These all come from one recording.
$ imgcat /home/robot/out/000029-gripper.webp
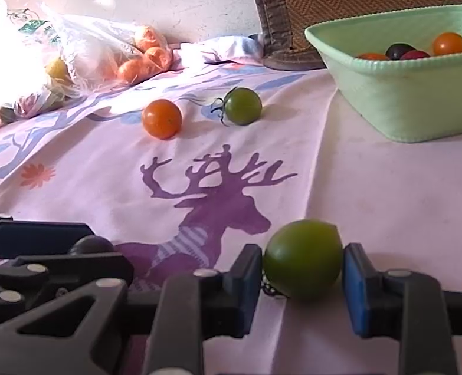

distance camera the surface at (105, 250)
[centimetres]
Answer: 17.8 cm.
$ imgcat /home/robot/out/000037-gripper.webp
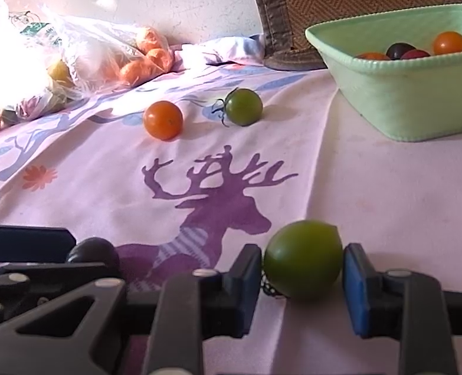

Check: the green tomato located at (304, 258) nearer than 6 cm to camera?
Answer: No.
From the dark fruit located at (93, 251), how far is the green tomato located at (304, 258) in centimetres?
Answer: 9.2 cm.
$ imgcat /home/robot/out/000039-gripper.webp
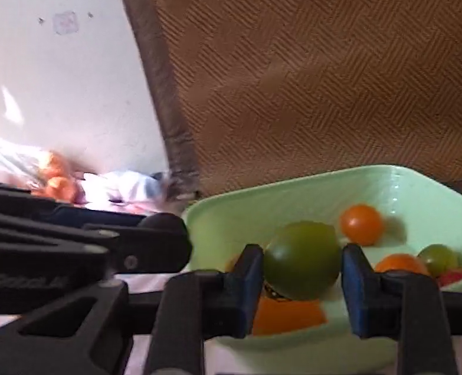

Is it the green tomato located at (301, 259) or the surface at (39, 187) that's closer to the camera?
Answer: The green tomato located at (301, 259).
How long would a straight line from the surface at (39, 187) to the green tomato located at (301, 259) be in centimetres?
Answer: 43.7 cm.
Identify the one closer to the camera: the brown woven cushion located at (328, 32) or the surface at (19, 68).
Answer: The brown woven cushion located at (328, 32).
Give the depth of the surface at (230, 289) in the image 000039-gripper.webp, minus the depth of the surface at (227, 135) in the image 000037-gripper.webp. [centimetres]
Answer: -20.4 cm.
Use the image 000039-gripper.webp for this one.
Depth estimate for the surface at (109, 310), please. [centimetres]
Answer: 8.2 cm.
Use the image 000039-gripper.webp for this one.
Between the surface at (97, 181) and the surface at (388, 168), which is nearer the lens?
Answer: The surface at (388, 168).
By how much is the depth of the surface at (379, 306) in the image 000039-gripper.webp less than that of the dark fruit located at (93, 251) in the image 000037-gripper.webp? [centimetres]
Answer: 8.6 cm.
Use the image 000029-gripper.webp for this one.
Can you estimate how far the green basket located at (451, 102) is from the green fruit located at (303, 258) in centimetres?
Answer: 14.0 cm.
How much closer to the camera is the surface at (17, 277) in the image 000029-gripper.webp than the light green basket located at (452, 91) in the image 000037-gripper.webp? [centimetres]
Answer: 7.5 cm.
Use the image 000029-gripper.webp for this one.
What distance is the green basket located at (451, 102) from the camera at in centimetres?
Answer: 21.3 cm.
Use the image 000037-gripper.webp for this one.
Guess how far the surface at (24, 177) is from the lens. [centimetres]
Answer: 31.9 cm.
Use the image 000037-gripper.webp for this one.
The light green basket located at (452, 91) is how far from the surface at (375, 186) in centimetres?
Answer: 6.7 cm.
